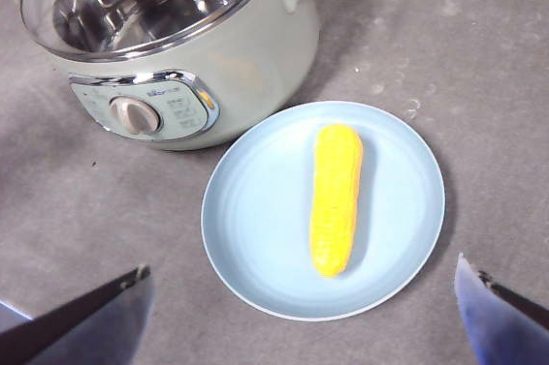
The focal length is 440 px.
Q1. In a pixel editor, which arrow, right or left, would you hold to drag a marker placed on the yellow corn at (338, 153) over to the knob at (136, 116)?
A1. Left

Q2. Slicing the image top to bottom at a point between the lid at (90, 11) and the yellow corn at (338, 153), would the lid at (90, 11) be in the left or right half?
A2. Left

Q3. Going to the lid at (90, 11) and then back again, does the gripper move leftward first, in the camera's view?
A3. Yes

